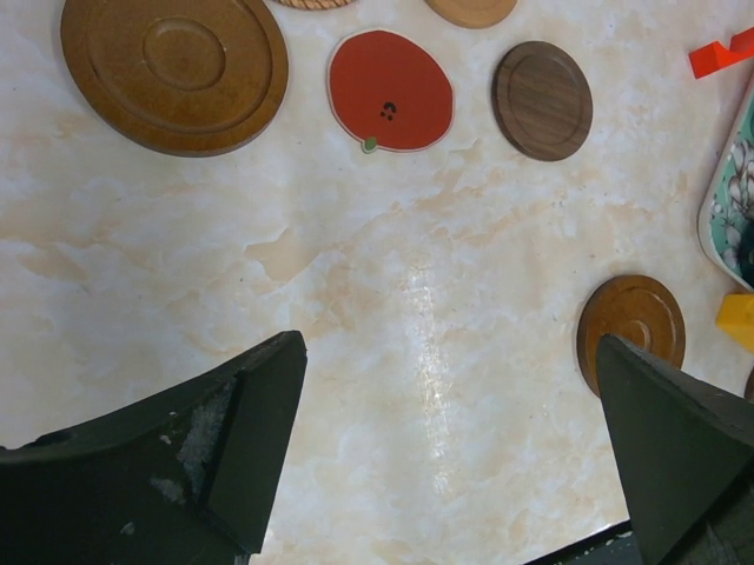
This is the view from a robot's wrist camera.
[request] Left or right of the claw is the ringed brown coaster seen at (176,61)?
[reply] left
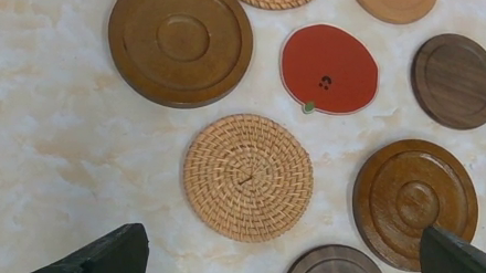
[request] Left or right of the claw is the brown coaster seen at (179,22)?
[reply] left
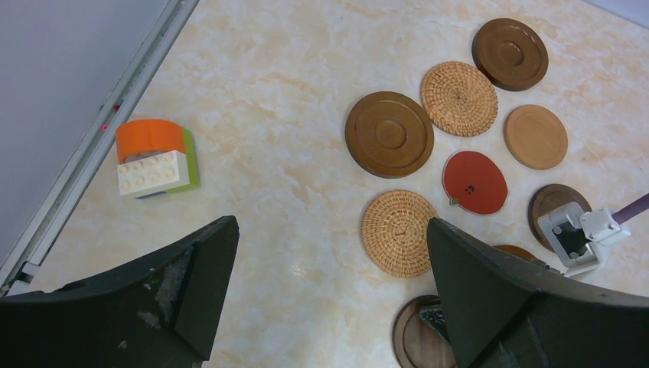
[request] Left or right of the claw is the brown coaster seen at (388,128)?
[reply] right
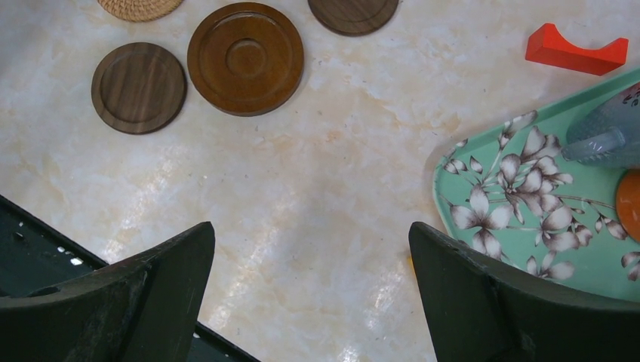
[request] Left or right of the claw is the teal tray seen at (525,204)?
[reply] right
